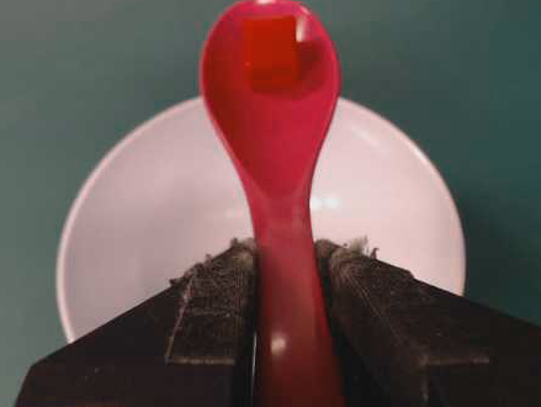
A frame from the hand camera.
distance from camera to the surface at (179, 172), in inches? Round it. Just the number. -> 14
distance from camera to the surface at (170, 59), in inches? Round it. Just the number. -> 17
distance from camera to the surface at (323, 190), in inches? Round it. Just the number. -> 14
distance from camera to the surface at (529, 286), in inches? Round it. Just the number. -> 14
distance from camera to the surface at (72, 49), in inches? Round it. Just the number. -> 17
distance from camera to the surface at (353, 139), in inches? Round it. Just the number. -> 13
